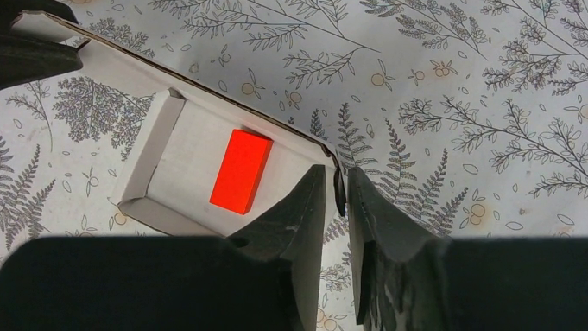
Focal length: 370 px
Input: Is the red block at pixel (249,145) over 10 mm across? Write 1 for yes and 0 for no.
Output: 1
Input: To move the paper box at pixel (167,177) onto the spot where the red block at pixel (249,145) is, which way and how far in camera left/right, up/down and forward/back? Measure in mm. Positive means right and up and forward.
Output: (59, 23, -15)
